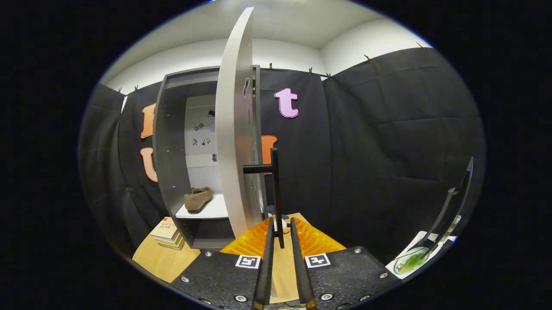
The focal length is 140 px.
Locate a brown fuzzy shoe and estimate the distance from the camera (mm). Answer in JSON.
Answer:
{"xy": [198, 199], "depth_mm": 435}

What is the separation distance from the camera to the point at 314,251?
7.7 centimetres

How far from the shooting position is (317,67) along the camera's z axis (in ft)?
3.622

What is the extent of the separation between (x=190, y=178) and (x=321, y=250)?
2.439 ft

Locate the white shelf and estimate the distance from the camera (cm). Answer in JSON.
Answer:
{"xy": [211, 211], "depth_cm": 45.3}

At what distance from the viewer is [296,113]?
104.3 cm

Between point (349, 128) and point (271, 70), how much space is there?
831mm

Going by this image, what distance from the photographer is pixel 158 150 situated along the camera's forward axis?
341mm

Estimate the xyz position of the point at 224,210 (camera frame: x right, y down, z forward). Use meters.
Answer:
(-0.210, 0.216, 0.475)

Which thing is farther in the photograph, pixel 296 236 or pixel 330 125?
pixel 330 125

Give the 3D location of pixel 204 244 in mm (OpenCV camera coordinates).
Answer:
(-329, 420, 441)

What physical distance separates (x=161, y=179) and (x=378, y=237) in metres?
1.316

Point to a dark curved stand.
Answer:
[457,202]

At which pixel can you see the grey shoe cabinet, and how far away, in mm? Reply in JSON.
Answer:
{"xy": [170, 141], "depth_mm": 445}

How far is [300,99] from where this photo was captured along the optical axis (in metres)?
1.042

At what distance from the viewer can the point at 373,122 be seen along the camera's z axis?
756mm

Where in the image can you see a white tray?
(415,253)

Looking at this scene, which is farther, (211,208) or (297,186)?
(297,186)

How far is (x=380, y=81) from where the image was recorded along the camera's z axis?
0.604 m

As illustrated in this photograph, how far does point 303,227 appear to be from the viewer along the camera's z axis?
118mm

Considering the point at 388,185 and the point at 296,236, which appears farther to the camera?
the point at 388,185

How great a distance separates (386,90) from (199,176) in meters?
1.254
